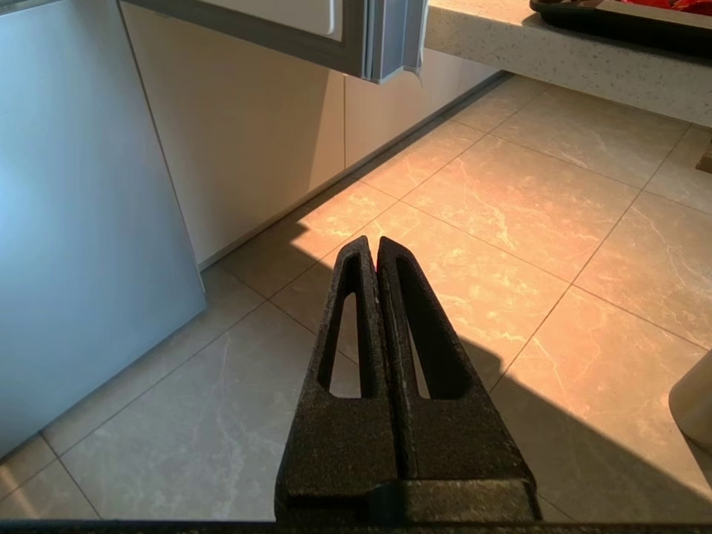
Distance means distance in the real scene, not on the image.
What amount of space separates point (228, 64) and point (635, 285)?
120.1 centimetres

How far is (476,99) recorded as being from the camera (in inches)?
83.74

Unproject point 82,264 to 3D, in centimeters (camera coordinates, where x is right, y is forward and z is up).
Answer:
(-53.0, 90.1, 0.5)

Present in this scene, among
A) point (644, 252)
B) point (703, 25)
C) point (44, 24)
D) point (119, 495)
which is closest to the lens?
point (703, 25)

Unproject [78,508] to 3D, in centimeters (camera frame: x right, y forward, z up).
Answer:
(-54.7, 91.3, -47.6)

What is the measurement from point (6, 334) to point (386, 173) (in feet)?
4.101

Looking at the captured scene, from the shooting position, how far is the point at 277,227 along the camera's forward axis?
1.515m

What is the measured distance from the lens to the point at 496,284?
4.431 ft

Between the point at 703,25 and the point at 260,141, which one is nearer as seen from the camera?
the point at 703,25

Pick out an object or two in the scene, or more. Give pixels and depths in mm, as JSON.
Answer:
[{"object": "tiled floor", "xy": [524, 207], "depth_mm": 1598}]

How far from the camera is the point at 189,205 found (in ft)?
3.715

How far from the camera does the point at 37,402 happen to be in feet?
3.171

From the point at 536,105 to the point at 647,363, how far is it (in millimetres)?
1297

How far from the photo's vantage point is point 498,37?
1.430 feet

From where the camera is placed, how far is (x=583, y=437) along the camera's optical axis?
105.0 centimetres

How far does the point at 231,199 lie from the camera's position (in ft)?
4.054

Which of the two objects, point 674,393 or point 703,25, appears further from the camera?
point 674,393

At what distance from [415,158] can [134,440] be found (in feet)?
4.310
